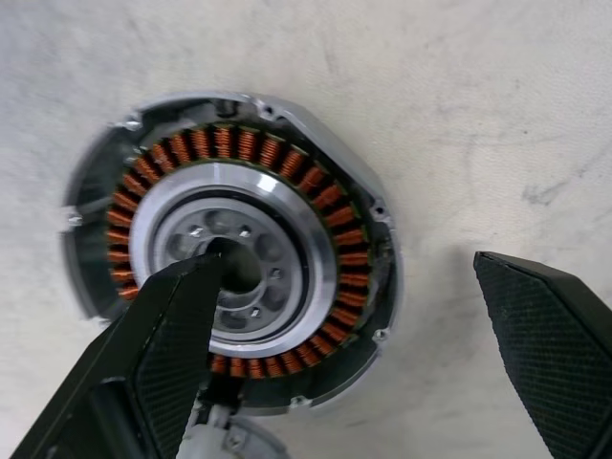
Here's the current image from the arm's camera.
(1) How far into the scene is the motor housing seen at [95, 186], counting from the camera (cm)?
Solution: 9.9
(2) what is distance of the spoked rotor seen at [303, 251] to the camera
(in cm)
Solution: 9.6
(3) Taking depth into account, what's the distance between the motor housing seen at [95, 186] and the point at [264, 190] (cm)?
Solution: 4.6
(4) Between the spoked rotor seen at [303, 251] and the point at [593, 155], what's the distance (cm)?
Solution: 7.8
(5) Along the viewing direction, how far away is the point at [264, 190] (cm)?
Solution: 9.2
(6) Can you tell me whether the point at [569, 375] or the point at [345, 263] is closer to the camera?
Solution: point at [569, 375]
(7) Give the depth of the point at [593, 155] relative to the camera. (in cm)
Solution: 9.5
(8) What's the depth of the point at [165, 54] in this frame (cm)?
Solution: 10.5
